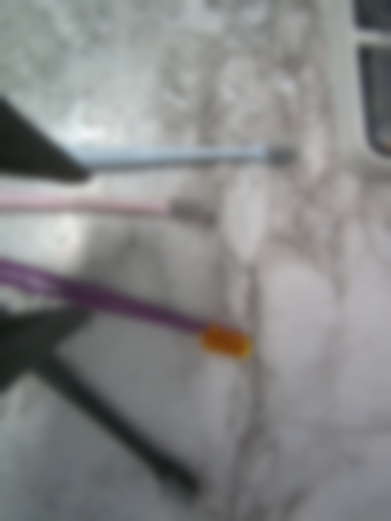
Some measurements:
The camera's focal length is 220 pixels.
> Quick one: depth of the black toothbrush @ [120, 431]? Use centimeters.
~12.7 cm.
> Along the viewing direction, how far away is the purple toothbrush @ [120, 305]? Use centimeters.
~12.5 cm.
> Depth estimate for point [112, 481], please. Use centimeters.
~12.9 cm.
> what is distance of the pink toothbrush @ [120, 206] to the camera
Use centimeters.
~13.1 cm.
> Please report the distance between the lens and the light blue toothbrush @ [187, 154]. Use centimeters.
~13.1 cm.
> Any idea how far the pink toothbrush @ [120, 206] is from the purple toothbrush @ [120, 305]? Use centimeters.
~5.8 cm.
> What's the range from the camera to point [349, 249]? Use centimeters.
~13.2 cm.
